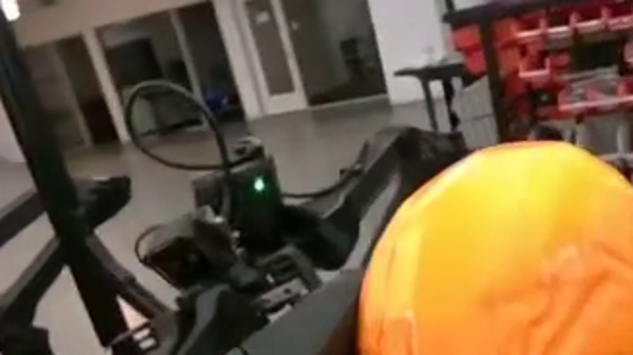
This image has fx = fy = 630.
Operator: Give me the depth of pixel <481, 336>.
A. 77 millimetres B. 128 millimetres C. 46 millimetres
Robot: A
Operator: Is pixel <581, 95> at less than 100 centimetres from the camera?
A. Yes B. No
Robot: B
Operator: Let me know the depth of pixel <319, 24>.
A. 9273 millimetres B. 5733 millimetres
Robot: B
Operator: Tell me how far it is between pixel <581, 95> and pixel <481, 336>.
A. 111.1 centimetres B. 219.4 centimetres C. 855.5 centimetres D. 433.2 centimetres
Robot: B
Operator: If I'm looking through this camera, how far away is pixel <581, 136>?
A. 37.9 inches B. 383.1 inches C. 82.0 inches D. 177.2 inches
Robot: C
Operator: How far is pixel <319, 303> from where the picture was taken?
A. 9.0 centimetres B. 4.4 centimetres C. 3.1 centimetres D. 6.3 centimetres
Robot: A
